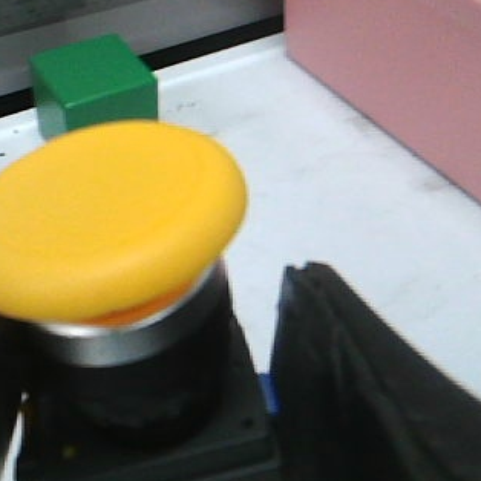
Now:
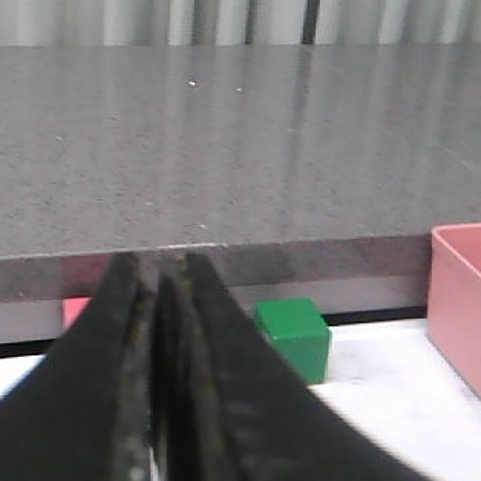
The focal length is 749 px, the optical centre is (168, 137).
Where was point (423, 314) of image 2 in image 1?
[279, 27]
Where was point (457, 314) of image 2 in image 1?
[330, 13]
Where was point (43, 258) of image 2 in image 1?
out of view
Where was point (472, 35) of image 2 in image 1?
out of view
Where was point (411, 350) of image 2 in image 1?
[270, 79]
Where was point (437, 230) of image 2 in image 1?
out of view
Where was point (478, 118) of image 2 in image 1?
out of view
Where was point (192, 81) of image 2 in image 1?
out of view
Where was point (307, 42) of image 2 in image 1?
out of view
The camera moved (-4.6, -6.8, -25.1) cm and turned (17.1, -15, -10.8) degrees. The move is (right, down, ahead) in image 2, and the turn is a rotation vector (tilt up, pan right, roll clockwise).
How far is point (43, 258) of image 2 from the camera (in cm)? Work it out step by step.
Match in image 1: out of view, so can't triangulate
Depth by eye ≈ 58.9 cm
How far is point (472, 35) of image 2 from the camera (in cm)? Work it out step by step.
Match in image 1: out of view, so can't triangulate
Depth by eye ≈ 134.9 cm
